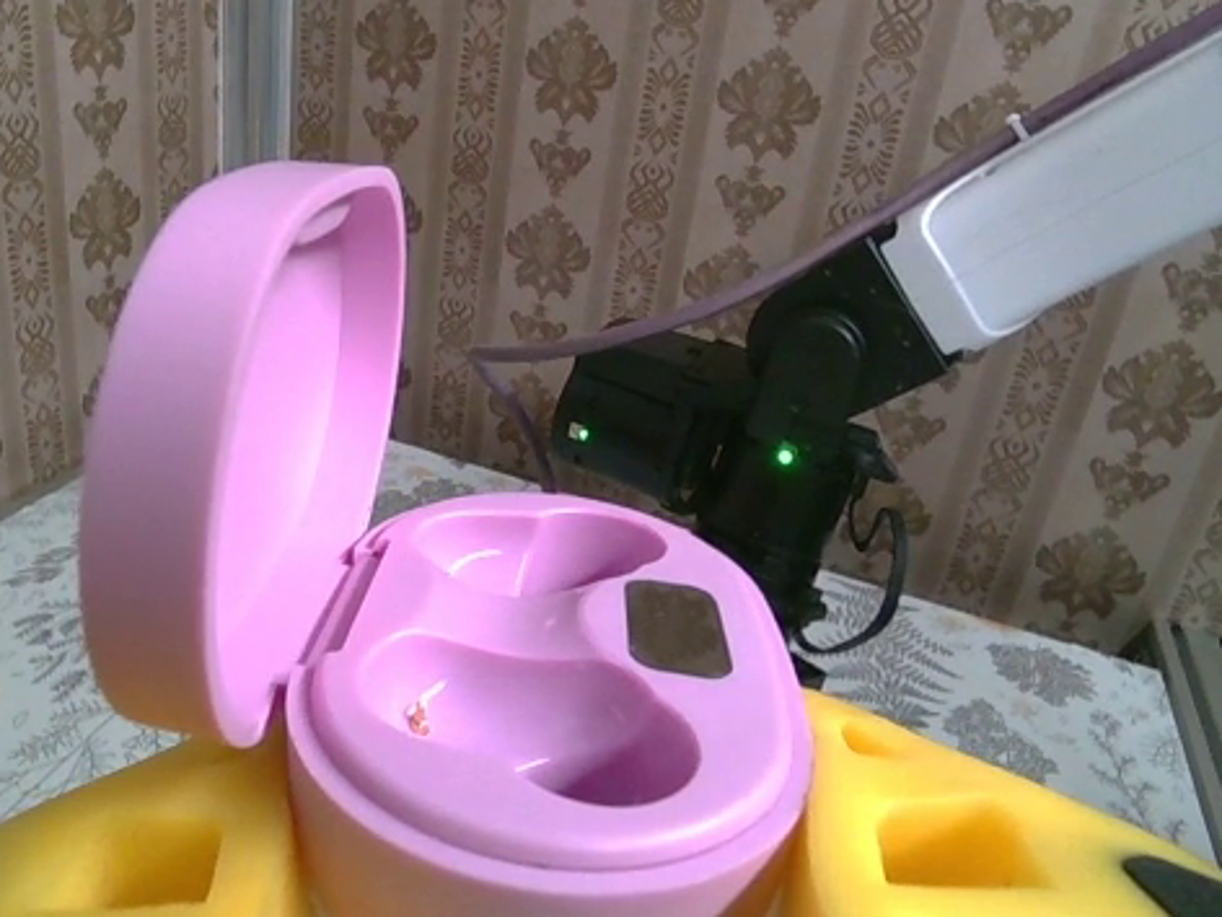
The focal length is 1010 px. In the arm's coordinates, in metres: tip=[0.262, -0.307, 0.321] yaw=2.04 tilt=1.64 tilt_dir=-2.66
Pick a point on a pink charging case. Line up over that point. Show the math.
Pink charging case: at (534, 692)
Going straight down, the gripper lands at: (543, 754)
Gap right in the picture ≈ -0.003 m
Gap up in the picture ≈ -0.008 m, after correcting for the viewing angle (in raw pixels, the point is above the landing spot)
Picture right, in the arm's axes = (cos(yaw), sin(yaw)) = (cos(2.04), sin(2.04)) = (-0.452, 0.892)
Picture up, in the arm's axes = (-sin(yaw), cos(yaw)) = (-0.892, -0.452)
Move = gap right * picture right + gap up * picture up = -0.003 * (-0.452, 0.892) + (-0.008) * (-0.892, -0.452) = (0.008, 0.001) m
New position = tip + move = (0.262, -0.307) + (0.008, 0.001) = (0.270, -0.306) m
Length of the move = sqrt(0.008^2 + 0.001^2) = 0.008 m
Lined up before the move (within 0.02 m)? 0.008 < 0.02, so yes
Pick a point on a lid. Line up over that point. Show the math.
Lid: at (172, 488)
Going straight down, the gripper lands at: (543, 754)
Gap right in the picture ≈ -0.027 m
Gap up in the picture ≈ -0.020 m, after correcting for the viewing angle (in raw pixels, the point is above the landing spot)
Picture right, in the arm's axes = (cos(yaw), sin(yaw)) = (cos(2.04), sin(2.04)) = (-0.452, 0.892)
Picture up, in the arm's axes = (-sin(yaw), cos(yaw)) = (-0.892, -0.452)
Move = gap right * picture right + gap up * picture up = -0.027 * (-0.452, 0.892) + (-0.020) * (-0.892, -0.452) = (0.030, -0.015) m
New position = tip + move = (0.262, -0.307) + (0.030, -0.015) = (0.292, -0.322) m
Length of the move = sqrt(0.030^2 + (-0.015)^2) = 0.034 m
Lined up before the move (within 0.02 m)? 0.034 >= 0.02, so no
